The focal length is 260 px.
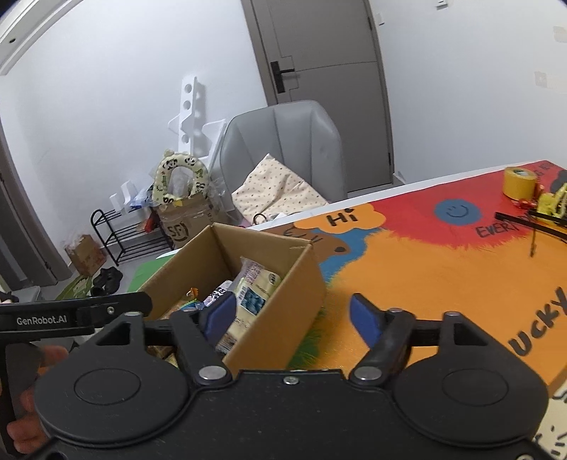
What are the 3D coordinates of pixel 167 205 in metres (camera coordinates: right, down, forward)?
(-0.821, -0.193, 1.624)

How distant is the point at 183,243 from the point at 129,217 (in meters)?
0.626

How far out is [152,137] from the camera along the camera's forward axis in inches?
65.52

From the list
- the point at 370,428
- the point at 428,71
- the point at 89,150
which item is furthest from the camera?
the point at 89,150

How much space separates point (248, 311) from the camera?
25.3 cm

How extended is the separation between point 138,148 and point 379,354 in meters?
2.111

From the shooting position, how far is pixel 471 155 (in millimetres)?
998

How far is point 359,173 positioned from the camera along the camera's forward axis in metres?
2.040

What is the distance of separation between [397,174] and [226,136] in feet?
4.908

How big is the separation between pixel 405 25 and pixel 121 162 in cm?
218.4

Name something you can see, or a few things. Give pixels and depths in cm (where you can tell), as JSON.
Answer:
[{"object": "yellow tape roll", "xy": [519, 182]}, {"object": "purple wrapper", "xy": [250, 301], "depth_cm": 26.0}, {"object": "open cardboard box", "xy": [284, 283], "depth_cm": 23.0}]

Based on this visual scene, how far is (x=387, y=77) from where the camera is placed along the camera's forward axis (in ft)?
5.160

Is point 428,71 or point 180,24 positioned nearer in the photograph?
point 428,71

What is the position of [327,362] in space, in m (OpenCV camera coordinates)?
(0.039, 0.138, 0.258)

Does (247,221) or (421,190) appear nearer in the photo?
(421,190)

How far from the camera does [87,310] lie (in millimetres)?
123

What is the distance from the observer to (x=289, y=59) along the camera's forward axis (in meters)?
1.518

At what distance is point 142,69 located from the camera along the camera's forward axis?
138.8 centimetres
